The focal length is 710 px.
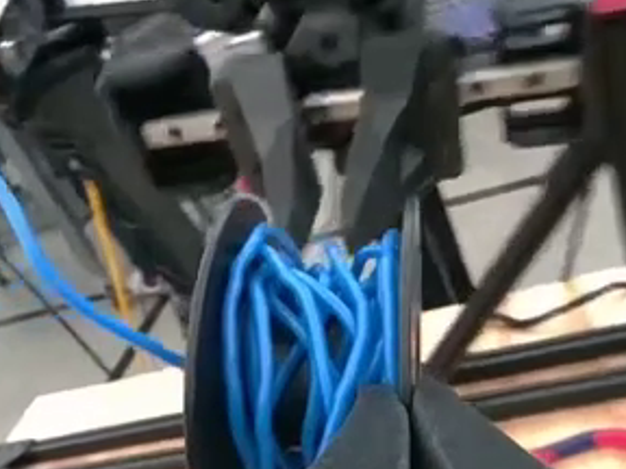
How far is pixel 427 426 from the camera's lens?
0.083m

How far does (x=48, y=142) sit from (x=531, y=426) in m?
0.436

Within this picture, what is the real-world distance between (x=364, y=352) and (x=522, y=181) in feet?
8.029

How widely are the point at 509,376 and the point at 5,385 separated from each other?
2.481 m

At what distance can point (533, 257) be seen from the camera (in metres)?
0.499

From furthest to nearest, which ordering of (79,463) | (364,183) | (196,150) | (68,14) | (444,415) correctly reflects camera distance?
(79,463), (68,14), (196,150), (364,183), (444,415)

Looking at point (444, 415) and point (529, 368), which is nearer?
point (444, 415)

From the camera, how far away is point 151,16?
0.427 meters

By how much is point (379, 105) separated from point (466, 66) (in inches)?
1.90

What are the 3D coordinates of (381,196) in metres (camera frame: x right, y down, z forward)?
(0.022, -0.012, 0.224)

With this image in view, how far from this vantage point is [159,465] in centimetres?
68.3

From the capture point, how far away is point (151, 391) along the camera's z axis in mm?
824

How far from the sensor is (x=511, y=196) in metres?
2.405

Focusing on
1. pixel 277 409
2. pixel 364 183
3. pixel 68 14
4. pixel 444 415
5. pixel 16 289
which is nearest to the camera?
pixel 444 415

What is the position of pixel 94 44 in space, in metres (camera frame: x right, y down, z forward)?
(-0.146, -0.126, 0.489)

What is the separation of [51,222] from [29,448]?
2638 mm

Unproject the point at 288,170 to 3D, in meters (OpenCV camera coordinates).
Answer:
(-0.008, -0.020, 0.229)

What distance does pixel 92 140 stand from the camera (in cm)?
54.4

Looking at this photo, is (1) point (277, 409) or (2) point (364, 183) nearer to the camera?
(1) point (277, 409)

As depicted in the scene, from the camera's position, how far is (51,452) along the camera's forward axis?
776mm

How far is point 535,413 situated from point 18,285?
10.933 ft

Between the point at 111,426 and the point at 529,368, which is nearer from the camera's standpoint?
the point at 529,368

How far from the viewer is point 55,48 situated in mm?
497
